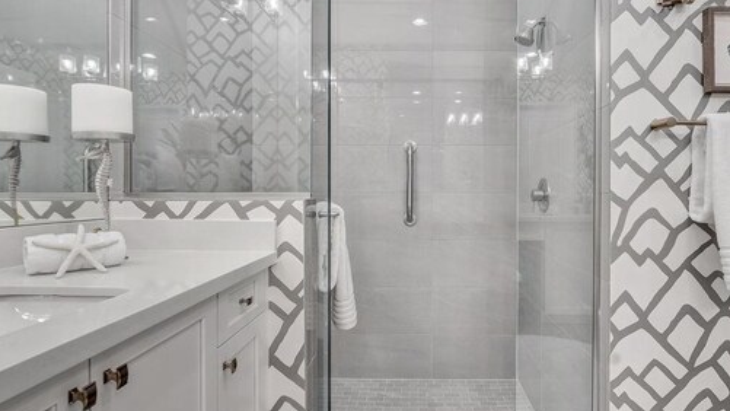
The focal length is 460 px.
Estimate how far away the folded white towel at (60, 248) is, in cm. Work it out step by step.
Edge pixels: (23, 255), (126, 251)
True span ≈ 26.5 cm
Span in the image = √((126 − 23)² + (255 − 251)²) = 103 px
Distance from the camera = focal length × true span / span in the image = 460 × 26.5 / 103 = 118.3 cm
